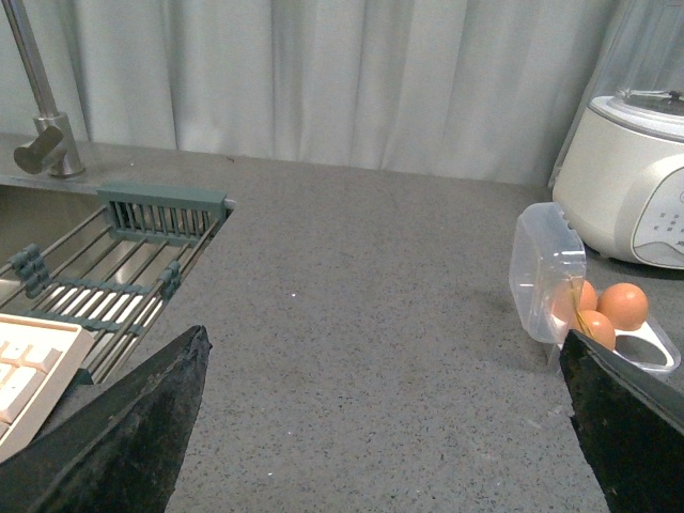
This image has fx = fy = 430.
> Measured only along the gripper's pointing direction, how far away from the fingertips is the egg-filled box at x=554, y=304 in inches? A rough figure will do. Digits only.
7
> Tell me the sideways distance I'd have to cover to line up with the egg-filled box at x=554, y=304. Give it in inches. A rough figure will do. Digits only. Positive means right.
6
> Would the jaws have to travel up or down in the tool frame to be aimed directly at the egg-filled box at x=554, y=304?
down
